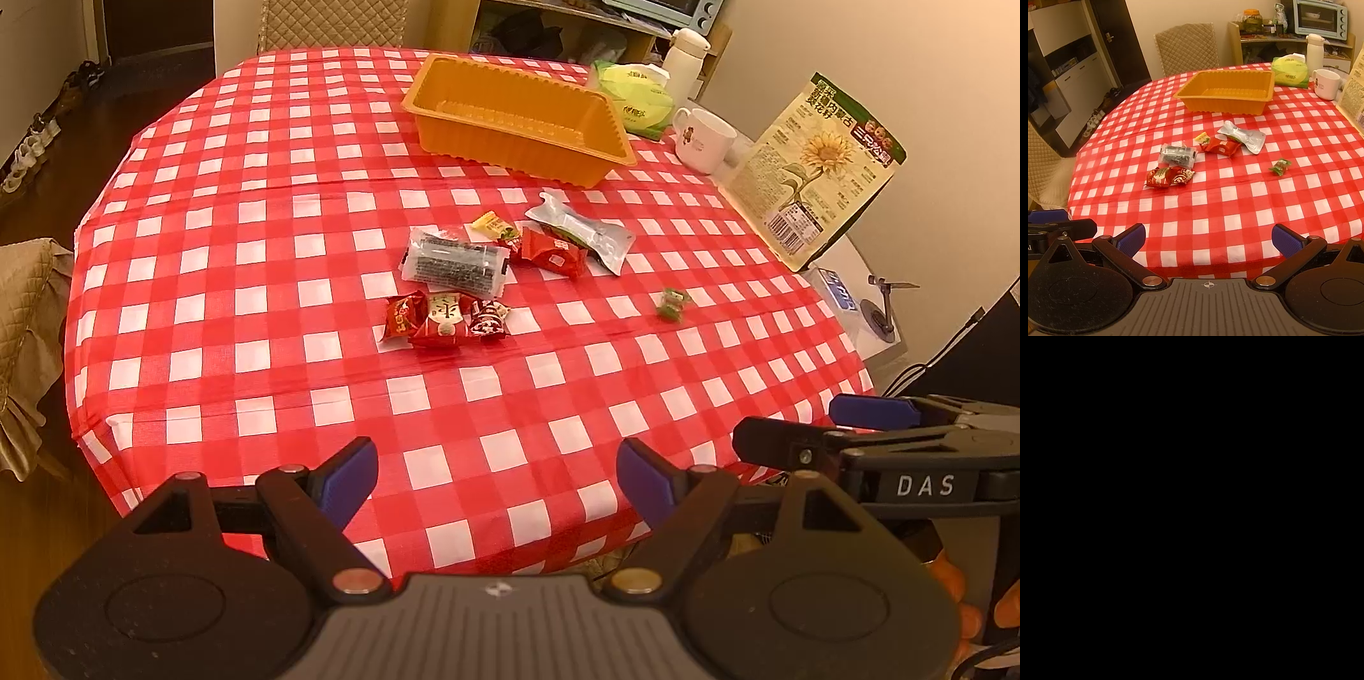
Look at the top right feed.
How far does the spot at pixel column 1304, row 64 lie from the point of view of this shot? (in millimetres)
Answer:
~507 mm
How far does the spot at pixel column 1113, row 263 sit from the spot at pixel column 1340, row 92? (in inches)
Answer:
~30.1 in
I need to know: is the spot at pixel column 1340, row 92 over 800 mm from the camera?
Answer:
no
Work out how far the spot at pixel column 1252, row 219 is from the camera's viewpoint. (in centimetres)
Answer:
~30.4 cm
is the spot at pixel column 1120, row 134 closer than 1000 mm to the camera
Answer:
yes
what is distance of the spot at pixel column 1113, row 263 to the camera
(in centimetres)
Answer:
~6.6 cm
